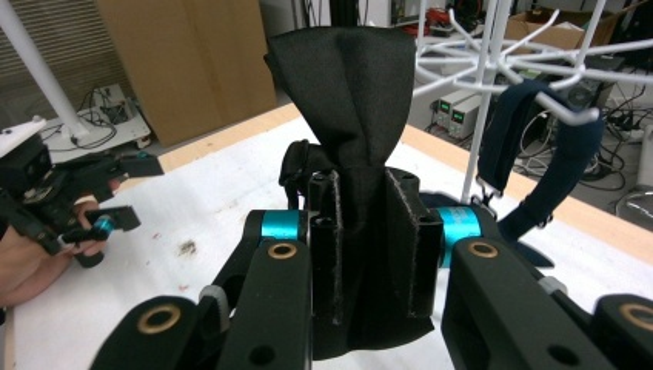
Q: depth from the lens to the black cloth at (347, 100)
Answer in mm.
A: 109 millimeters.
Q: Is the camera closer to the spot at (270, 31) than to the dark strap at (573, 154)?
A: Nope.
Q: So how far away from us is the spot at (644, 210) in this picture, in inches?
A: 43.3 inches.
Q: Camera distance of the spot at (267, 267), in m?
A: 0.064 meters.
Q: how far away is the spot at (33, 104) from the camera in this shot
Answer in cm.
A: 200.7 centimeters.
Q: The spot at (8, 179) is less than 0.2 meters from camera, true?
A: Nope.
